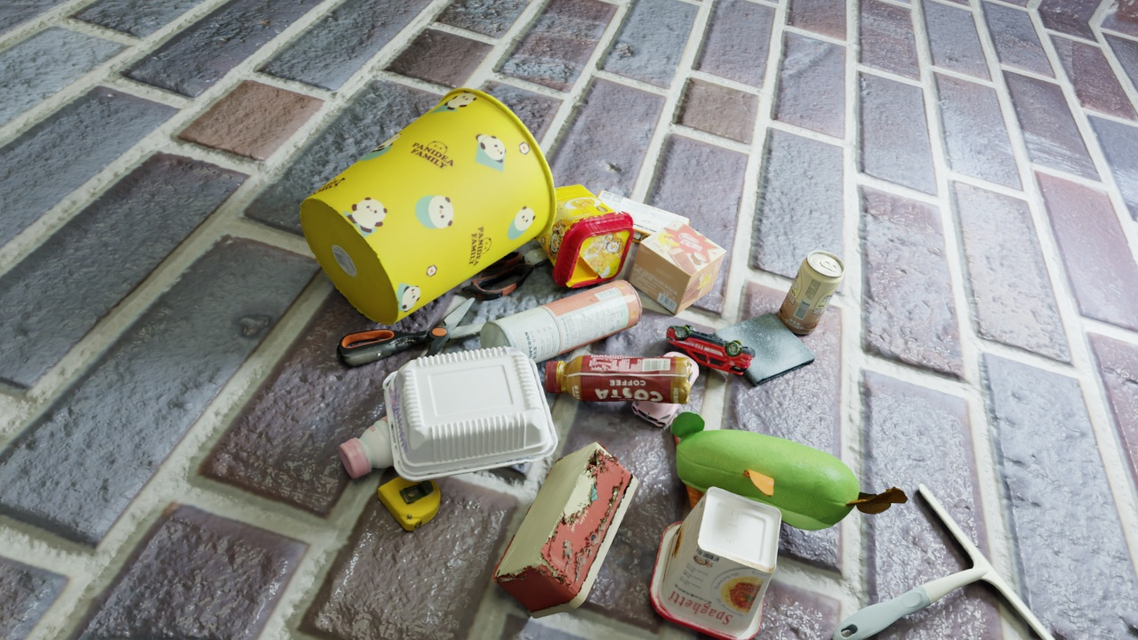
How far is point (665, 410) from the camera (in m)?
1.018
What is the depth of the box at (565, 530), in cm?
82.3
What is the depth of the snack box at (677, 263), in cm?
117.9
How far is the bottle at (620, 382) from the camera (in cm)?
99.3
